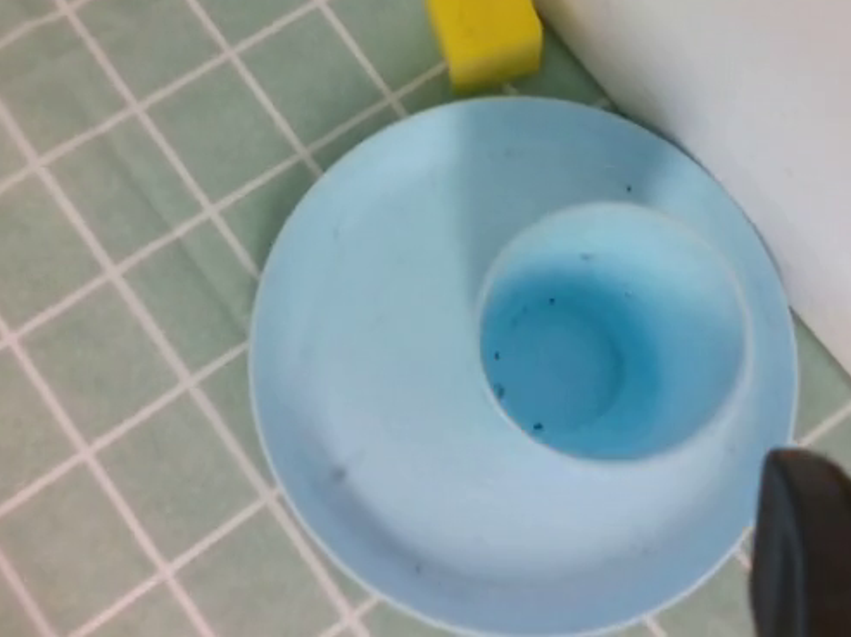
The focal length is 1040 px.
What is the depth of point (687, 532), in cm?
37.3
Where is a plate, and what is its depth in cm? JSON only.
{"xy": [365, 361], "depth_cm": 38.1}
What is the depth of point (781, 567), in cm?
9.8
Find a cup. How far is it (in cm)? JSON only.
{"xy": [613, 335], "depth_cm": 37.9}
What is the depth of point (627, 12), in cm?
36.3
